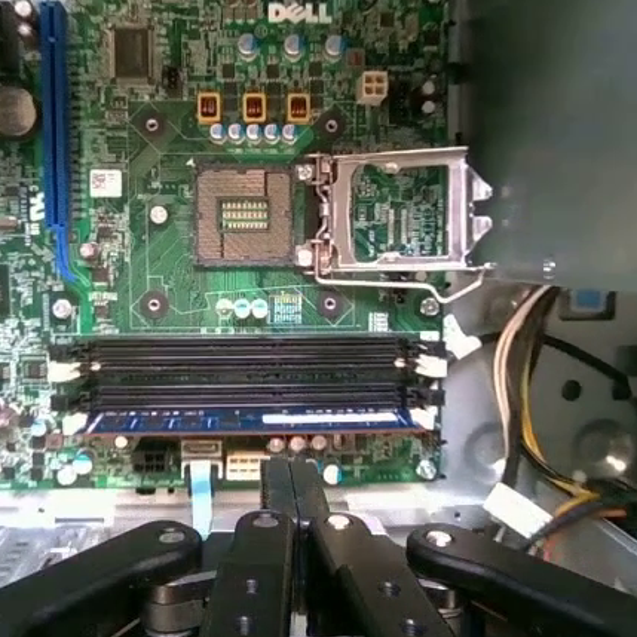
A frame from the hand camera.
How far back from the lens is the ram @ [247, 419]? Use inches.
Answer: 9.3 in.
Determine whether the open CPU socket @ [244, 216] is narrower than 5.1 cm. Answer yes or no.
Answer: Yes.
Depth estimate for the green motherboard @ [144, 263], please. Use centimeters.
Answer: 24.8 cm.
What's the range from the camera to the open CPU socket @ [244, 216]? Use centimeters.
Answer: 24.7 cm.
